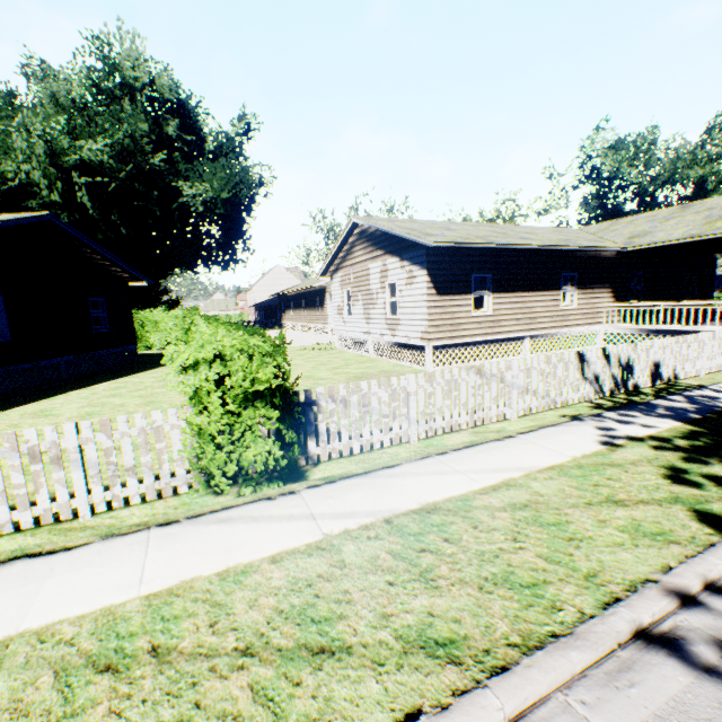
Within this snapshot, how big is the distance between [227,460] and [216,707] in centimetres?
270

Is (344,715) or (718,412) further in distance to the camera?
(718,412)

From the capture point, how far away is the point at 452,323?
13820mm

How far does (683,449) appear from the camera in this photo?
5.61 m

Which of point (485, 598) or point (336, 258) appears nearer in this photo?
point (485, 598)

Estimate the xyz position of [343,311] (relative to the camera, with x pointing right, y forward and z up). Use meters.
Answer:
(-1.01, 20.81, 2.83)

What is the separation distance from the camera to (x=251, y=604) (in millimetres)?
3070

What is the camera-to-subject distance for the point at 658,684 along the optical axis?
7.85 ft

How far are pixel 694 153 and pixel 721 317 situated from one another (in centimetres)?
7073

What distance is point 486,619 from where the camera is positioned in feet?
9.20

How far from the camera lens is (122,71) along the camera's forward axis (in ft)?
110

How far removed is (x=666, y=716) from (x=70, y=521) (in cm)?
613

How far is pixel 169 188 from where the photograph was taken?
3656 cm

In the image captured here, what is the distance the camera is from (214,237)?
40.3m

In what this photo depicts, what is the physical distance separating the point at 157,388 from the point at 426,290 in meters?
10.4

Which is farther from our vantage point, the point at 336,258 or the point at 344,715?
the point at 336,258

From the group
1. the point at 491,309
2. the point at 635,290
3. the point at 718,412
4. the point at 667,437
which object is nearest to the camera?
the point at 667,437

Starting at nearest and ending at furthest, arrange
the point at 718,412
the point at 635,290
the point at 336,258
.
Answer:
the point at 718,412, the point at 336,258, the point at 635,290

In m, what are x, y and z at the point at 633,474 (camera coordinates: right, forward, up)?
(3.72, 4.93, -1.55)

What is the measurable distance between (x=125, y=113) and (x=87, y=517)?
44313 mm

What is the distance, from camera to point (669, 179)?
66.8 m

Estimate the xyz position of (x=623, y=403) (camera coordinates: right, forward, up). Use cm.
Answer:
(589, 811, -95)

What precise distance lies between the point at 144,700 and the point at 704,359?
1434cm
